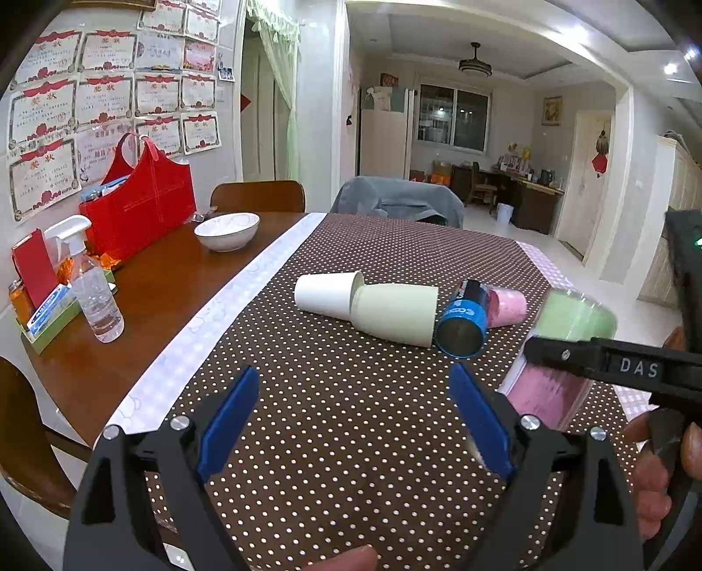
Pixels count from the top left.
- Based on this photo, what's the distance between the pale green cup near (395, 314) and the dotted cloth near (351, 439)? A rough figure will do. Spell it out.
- fifteen centimetres
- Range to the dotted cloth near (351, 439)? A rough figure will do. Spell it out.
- twenty-three centimetres
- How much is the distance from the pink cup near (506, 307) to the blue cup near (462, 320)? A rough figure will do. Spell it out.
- ten centimetres
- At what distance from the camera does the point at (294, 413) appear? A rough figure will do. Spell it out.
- twenty-five centimetres
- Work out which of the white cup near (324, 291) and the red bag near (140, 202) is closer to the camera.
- the white cup
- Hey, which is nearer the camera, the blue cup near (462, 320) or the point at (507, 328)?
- the blue cup near (462, 320)
